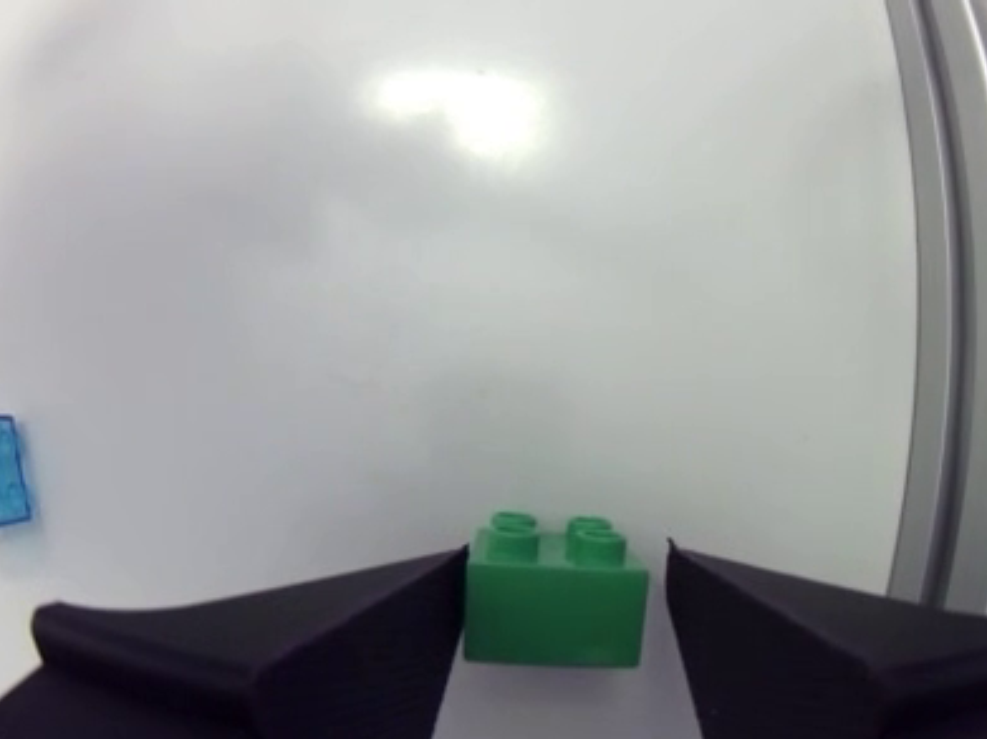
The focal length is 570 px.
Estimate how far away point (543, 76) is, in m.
0.127
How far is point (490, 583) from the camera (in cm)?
9.0
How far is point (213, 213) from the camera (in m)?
0.119
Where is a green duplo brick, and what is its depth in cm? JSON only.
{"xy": [554, 599], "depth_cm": 9.2}
